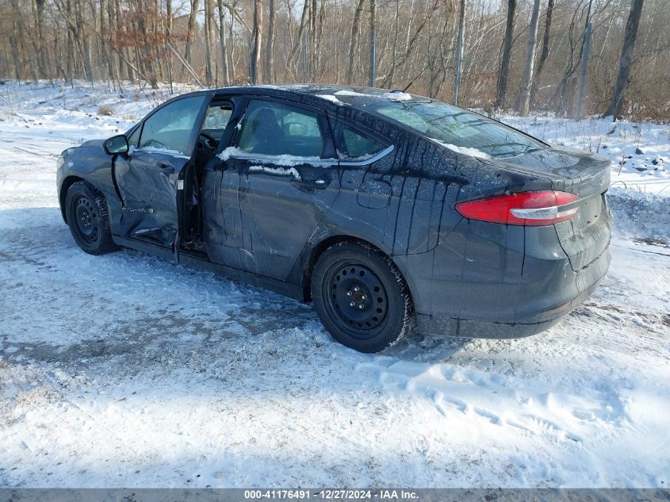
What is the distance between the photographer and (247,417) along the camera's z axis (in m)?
2.73

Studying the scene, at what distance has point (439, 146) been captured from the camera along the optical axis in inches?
119

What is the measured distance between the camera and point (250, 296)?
429 centimetres

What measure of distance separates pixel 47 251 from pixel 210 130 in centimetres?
239

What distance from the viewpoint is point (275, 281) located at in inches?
148

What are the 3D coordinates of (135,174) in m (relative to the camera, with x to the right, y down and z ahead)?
(-1.82, -0.70, 4.58)

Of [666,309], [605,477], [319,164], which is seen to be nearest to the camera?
[605,477]

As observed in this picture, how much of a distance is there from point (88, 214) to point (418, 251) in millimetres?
3777

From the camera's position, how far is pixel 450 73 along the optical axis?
1775 centimetres

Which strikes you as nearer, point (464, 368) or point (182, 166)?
point (464, 368)

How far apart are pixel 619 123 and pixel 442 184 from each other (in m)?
11.4

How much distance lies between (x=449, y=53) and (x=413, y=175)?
58.1ft

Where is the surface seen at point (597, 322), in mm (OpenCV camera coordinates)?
(1979, 538, 3775)

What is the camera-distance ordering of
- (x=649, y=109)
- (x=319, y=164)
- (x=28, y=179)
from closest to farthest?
(x=319, y=164), (x=28, y=179), (x=649, y=109)

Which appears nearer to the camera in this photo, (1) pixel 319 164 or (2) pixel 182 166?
(1) pixel 319 164

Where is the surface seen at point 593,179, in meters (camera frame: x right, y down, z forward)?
(1.60, -0.44, 3.10)

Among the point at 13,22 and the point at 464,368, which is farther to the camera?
the point at 13,22

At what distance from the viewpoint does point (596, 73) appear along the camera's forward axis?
13.9 m

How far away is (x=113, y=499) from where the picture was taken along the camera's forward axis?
2.18 m

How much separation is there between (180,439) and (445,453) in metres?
1.33

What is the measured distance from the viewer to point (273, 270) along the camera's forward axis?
12.3ft

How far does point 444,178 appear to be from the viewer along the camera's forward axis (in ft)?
9.53

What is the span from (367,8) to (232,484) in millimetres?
23236
